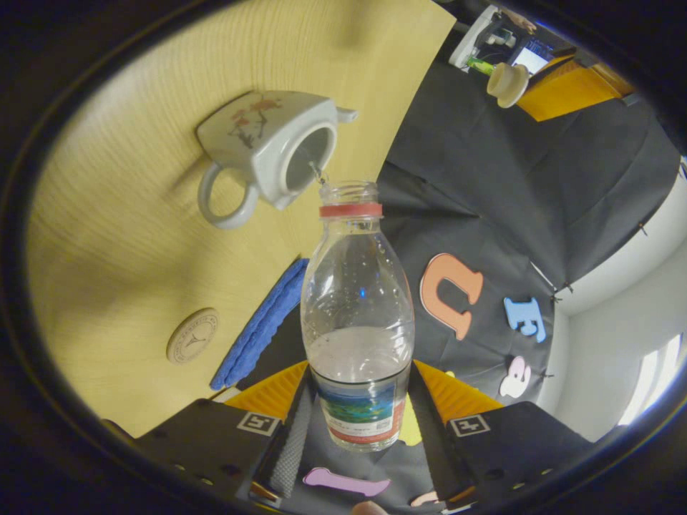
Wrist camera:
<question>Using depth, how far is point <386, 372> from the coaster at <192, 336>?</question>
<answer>Around 24 centimeters.</answer>
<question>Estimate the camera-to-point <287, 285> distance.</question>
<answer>That's 41 centimeters.</answer>
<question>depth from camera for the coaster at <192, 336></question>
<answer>About 23 centimeters from the camera.</answer>
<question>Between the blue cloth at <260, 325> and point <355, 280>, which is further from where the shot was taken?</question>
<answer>Probably the blue cloth at <260, 325>.</answer>
